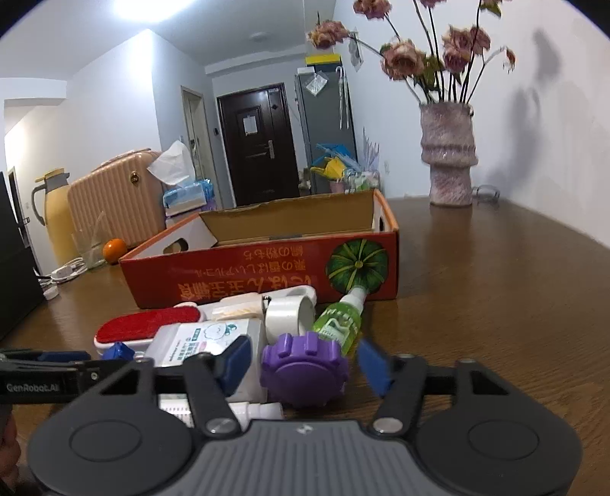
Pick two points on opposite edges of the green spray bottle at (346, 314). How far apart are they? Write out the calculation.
True size ≈ 2.9 cm
Edges: (331, 303), (360, 326)
Size in the image = √((360 - 331)² + (326 - 303)²) = 37 px
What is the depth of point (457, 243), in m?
0.370
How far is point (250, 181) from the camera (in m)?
4.613
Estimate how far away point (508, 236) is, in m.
0.370
